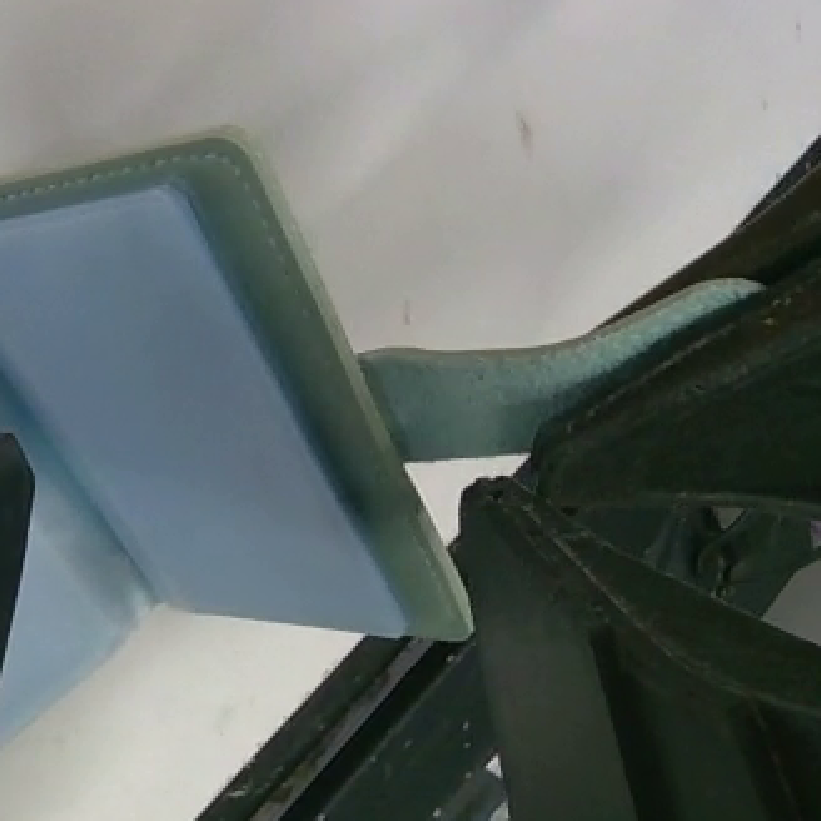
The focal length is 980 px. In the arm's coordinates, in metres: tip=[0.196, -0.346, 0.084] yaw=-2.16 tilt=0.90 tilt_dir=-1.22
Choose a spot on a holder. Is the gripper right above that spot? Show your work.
Holder: pixel (151, 366)
Spot straight below the gripper: (162, 466)
Gap right in the picture: about -0.006 m
Gap up in the picture: about 0.019 m
Picture right, in the arm's axes = (cos(yaw), sin(yaw)) = (cos(-2.16), sin(-2.16)) = (-0.556, -0.831)
Picture up, in the arm's axes = (-sin(yaw), cos(yaw)) = (0.831, -0.556)
Move = gap right * picture right + gap up * picture up = -0.006 * (-0.556, -0.831) + 0.019 * (0.831, -0.556) = (0.019, -0.006) m
Goal = tip + move = (0.196, -0.346) + (0.019, -0.006) = (0.215, -0.352) m
Distance to move = sqrt(0.019^2 + (-0.006)^2) = 0.01992 m
Lined up (within 0.02 m)? 0.01992 < 0.02, so yes
